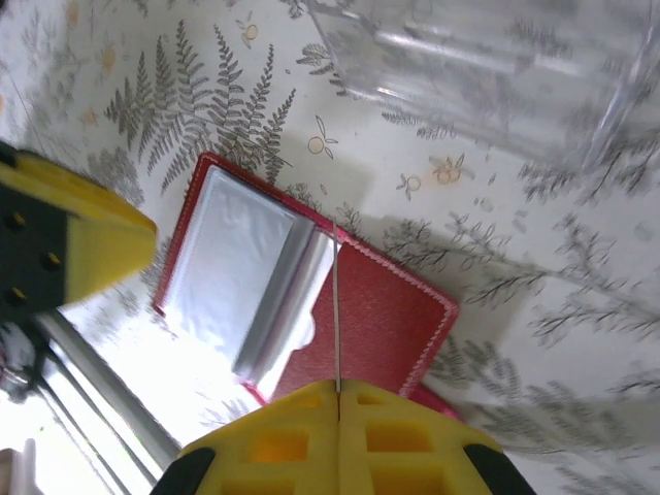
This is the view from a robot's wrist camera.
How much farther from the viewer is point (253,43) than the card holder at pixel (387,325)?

Estimated 0.038m.

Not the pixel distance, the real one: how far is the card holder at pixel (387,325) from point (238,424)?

approx 0.106m

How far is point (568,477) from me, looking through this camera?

Roughly 0.145m from the viewpoint.

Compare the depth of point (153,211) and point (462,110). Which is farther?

Looks like point (153,211).

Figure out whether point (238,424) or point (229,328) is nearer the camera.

Should be point (238,424).

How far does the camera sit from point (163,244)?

Its depth is about 0.250m.

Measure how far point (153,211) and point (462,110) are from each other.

The distance is about 0.193m.

